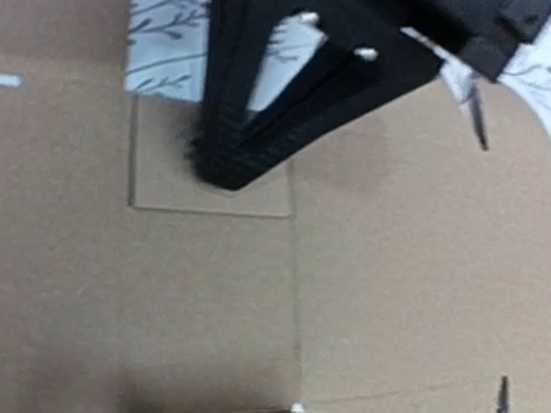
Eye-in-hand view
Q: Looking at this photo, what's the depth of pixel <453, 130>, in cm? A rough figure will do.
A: 25 centimeters.
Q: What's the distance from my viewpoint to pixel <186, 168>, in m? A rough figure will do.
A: 0.18 meters.
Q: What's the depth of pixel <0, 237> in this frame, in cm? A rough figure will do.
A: 15 centimeters.
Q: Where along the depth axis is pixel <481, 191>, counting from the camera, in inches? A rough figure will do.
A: 10 inches.
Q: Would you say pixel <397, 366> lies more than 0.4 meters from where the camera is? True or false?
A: False.
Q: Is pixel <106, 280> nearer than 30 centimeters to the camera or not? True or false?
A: True.
